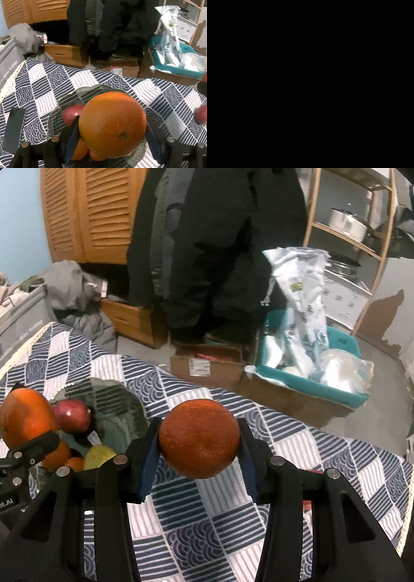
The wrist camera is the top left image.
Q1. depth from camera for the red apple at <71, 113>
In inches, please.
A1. 9.4 inches.

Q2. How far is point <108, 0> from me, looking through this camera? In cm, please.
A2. 36.9 centimetres.

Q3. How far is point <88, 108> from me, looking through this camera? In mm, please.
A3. 89 millimetres.

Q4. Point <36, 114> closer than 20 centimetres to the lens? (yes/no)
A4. No.

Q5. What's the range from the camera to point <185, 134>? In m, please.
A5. 0.248 metres.

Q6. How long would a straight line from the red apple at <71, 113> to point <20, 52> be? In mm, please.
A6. 434 millimetres.

